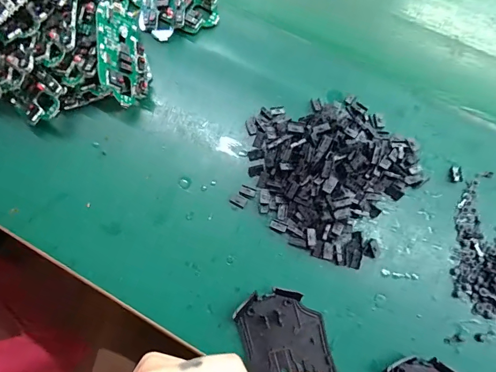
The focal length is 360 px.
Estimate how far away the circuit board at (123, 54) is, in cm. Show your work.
Edges: (106, 1), (132, 105)
True size: about 10.0 cm
Size in the image = sqrt((132 - 106)^2 + (105 - 1)^2) = 107 px
Distance from the camera = focal length * true size / size in the image = 360 * 10.0 / 107 = 33.6 cm
